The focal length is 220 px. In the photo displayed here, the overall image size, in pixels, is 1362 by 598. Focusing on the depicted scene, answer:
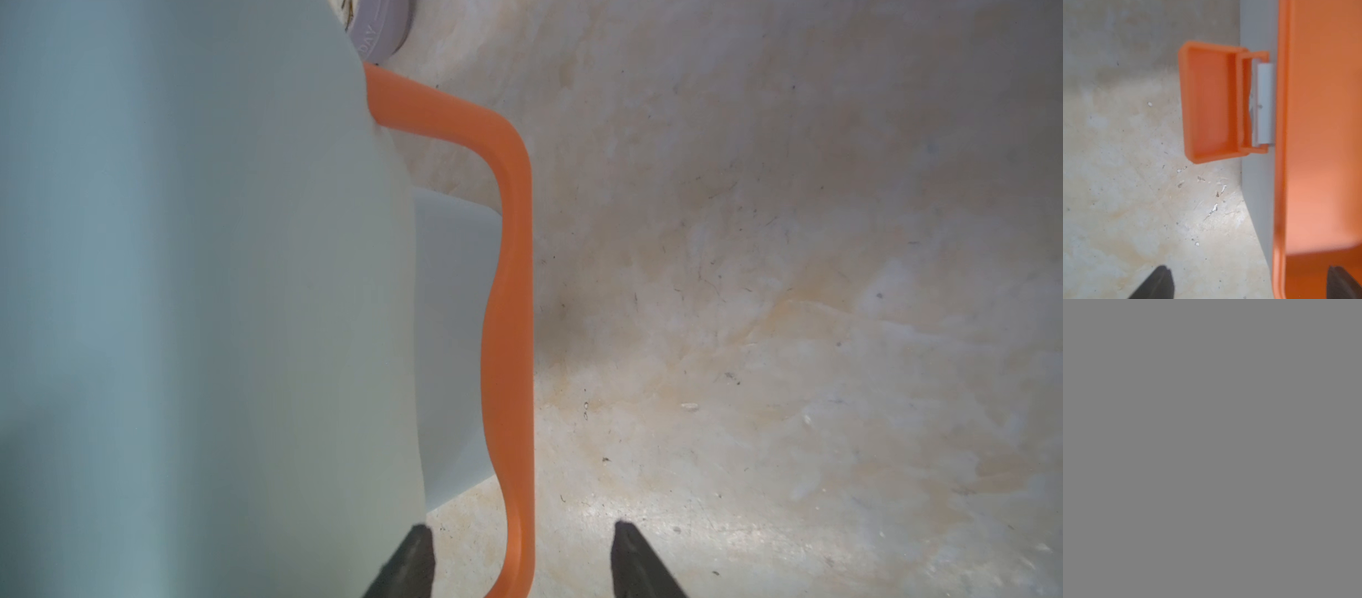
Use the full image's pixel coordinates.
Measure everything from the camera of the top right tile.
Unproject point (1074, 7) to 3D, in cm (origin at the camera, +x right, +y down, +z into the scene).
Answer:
(-10.8, -10.6, 18.9)

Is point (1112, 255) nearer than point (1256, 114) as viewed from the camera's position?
No

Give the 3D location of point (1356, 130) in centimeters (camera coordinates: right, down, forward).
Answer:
(8.4, -1.0, 11.9)

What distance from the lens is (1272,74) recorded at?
0.087m

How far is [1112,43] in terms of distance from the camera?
196mm

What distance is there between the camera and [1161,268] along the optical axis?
9.5 cm

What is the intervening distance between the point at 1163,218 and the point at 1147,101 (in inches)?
4.32

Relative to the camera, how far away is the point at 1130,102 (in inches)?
8.18

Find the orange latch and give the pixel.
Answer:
(1213,107)

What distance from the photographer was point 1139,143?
216 millimetres

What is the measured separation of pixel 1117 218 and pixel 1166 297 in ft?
0.523

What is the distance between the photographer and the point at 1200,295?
25.9 centimetres

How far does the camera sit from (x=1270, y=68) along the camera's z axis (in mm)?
87

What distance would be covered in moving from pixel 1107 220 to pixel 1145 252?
1.92 inches

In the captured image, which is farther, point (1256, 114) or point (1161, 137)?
point (1161, 137)

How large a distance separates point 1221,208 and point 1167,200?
0.055m

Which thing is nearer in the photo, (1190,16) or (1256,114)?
(1256,114)

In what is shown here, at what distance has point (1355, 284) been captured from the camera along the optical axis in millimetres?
75
